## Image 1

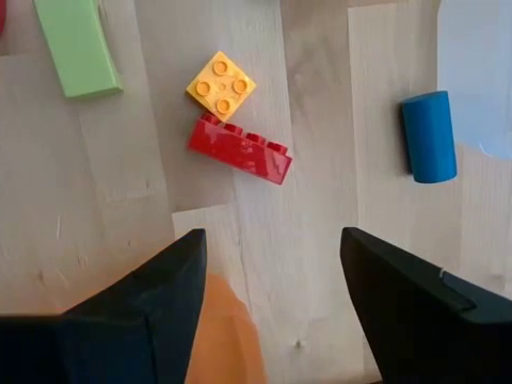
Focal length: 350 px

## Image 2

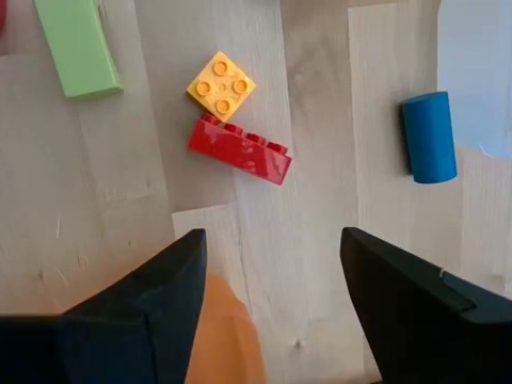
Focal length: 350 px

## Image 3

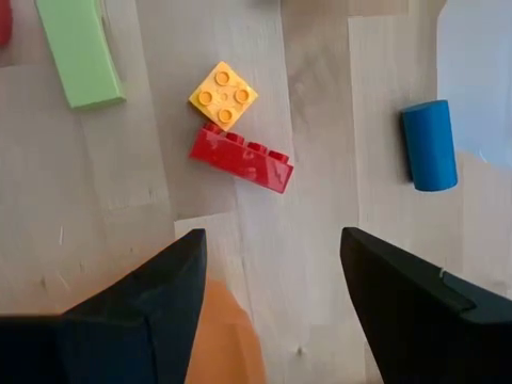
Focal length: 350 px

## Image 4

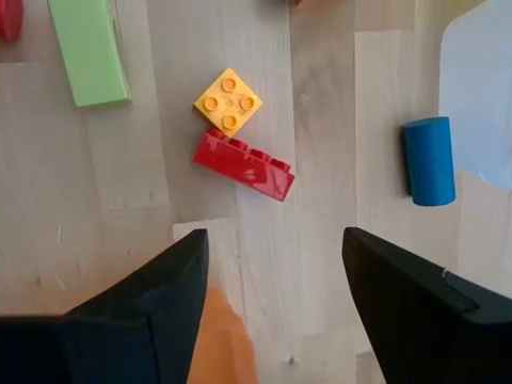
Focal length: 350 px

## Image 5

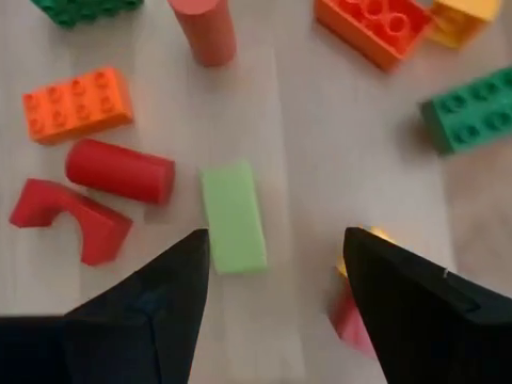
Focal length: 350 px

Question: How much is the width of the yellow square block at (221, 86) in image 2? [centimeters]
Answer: around 3.1 centimetres

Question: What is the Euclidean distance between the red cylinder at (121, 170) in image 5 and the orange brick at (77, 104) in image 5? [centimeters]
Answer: around 5.4 centimetres

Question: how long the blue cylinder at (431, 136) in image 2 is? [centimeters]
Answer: around 6.3 centimetres

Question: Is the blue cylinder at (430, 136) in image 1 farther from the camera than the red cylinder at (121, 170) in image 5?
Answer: yes

